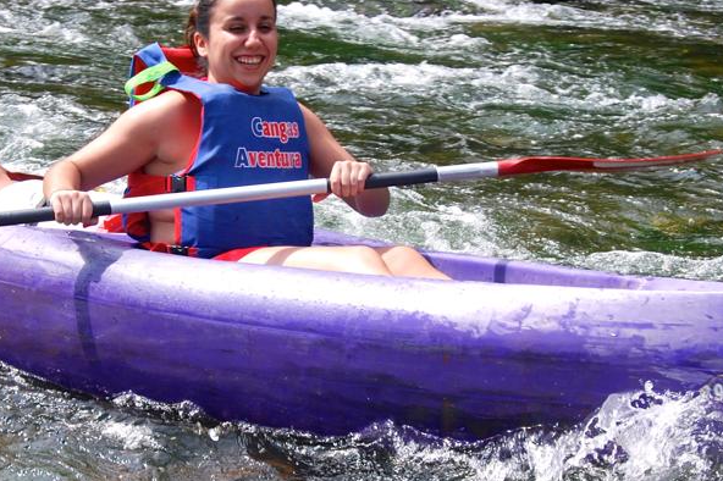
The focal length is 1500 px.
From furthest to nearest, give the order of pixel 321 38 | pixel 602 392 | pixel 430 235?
pixel 321 38 > pixel 430 235 > pixel 602 392

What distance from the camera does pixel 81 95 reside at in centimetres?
671

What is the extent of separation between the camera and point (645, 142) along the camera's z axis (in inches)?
242

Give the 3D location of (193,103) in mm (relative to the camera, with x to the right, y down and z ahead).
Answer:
(-406, -332, 3600)

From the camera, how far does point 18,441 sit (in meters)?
3.32

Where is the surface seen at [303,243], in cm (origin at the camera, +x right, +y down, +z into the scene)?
(-14, 1, 372)

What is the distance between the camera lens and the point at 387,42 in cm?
812

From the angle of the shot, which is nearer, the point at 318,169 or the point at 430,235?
the point at 318,169

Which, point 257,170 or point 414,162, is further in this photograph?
point 414,162

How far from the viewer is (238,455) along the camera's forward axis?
328 cm

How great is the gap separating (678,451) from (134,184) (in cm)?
150

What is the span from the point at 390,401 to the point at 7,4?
6520mm

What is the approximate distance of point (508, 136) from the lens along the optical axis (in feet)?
20.4

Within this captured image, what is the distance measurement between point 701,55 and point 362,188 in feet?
16.0

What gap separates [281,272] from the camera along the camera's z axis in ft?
10.9

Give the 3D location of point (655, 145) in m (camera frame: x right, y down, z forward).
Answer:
(1.18, -0.38, 6.08)

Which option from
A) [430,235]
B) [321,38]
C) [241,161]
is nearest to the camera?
[241,161]

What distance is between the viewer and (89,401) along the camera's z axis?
140 inches

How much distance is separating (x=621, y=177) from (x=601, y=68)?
6.59ft

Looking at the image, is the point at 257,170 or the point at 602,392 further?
the point at 257,170

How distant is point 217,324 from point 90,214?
1.30 feet

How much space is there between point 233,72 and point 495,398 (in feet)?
3.43

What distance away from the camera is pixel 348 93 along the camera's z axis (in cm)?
696
